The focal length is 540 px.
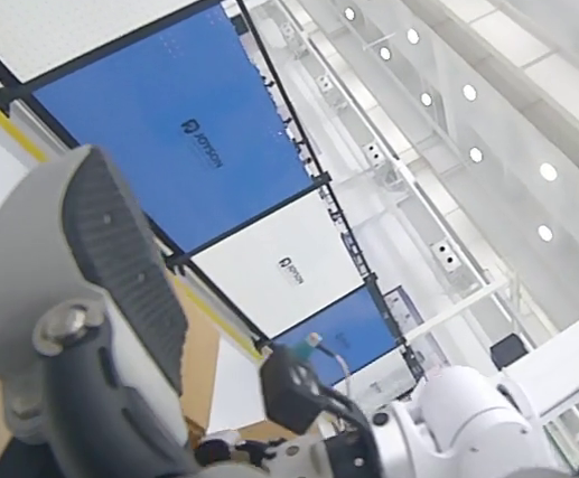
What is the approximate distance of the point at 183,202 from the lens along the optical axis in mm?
3354

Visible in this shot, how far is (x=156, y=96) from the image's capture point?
2749 millimetres

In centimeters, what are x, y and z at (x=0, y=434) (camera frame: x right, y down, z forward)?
(-16.1, 10.9, 34.2)

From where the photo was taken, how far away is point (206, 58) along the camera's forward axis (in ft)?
8.772

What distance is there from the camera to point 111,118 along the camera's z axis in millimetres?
2766

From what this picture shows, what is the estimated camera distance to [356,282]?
15.149 feet

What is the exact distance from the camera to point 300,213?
3746 millimetres

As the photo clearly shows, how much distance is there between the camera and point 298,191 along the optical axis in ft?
11.816

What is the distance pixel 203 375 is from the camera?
0.653m

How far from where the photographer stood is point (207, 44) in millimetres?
2615
